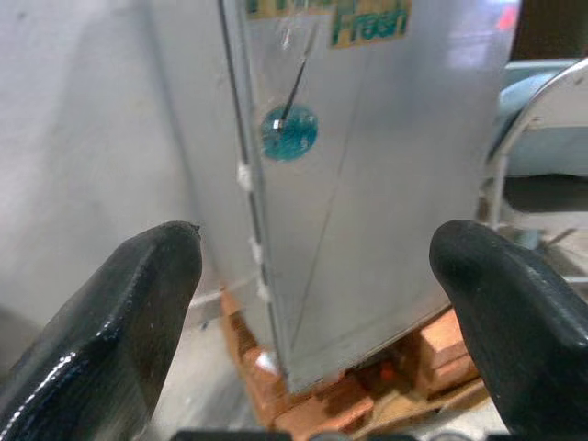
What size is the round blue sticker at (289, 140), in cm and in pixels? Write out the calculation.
True span: about 5.8 cm
Edges: (289, 110), (289, 160)
Span in pixels = 160 - 110 = 50 px
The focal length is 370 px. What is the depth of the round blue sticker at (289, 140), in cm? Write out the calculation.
Depth = focal length * true span / span in pixels = 370 * 5.8 / 50 = 42.9 cm
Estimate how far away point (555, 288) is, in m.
0.066
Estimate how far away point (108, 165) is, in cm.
84.5
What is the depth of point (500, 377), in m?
0.074
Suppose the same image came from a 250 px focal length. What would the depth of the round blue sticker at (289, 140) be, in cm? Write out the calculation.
Depth = focal length * true span / span in pixels = 250 * 5.8 / 50 = 29.0 cm
